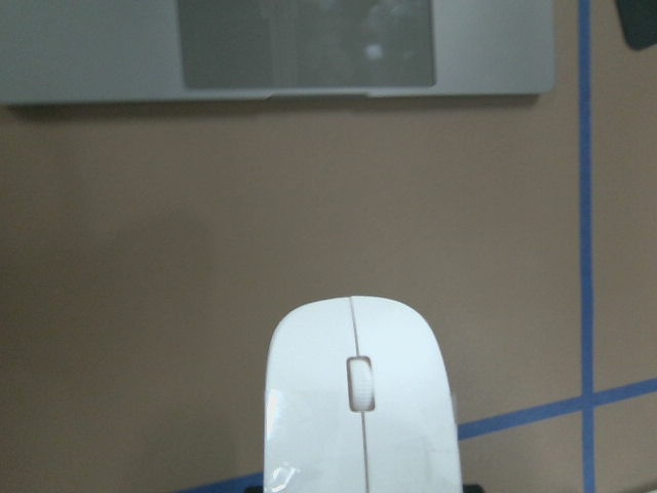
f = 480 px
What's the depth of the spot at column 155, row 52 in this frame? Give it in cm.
23.1 cm.
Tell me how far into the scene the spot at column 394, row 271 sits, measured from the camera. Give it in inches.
10.9 in.
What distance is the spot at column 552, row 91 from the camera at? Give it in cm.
30.4 cm.
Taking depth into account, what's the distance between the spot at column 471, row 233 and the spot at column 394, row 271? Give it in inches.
2.2 in.
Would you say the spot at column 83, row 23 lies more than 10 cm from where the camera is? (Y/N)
Y.
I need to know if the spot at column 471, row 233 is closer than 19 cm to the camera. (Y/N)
N.
